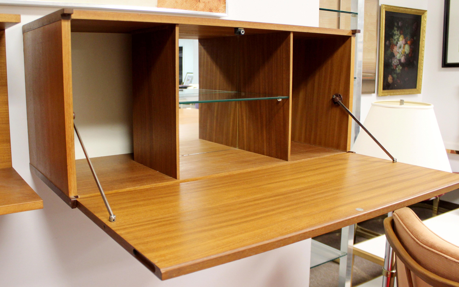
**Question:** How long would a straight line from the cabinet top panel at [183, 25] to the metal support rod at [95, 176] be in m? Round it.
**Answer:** 0.5 metres.

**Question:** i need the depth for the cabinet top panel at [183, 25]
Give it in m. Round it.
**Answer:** 1.7 metres.

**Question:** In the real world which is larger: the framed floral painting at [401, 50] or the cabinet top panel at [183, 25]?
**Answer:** The cabinet top panel.

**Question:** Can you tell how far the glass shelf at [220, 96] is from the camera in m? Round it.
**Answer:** 1.9 metres.

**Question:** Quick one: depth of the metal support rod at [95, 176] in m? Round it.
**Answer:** 1.5 metres.

